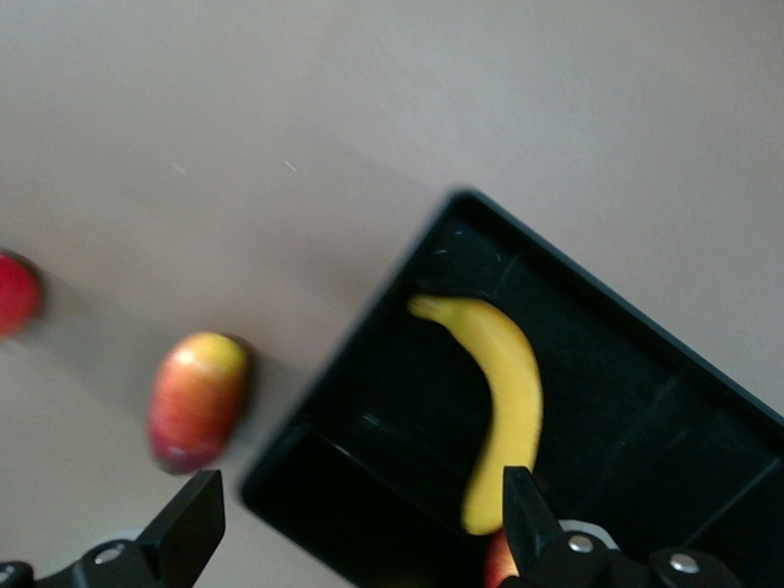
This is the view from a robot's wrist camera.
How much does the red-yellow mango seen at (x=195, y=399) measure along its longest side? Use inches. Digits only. 4.4
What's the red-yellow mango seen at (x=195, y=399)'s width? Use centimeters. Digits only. 7.0
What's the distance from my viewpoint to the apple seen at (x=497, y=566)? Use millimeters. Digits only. 346
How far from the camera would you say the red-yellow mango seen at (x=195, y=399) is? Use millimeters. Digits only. 347
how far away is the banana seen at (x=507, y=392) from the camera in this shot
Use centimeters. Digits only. 32.7
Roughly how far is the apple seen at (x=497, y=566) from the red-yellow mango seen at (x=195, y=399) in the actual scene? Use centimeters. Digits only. 25.4
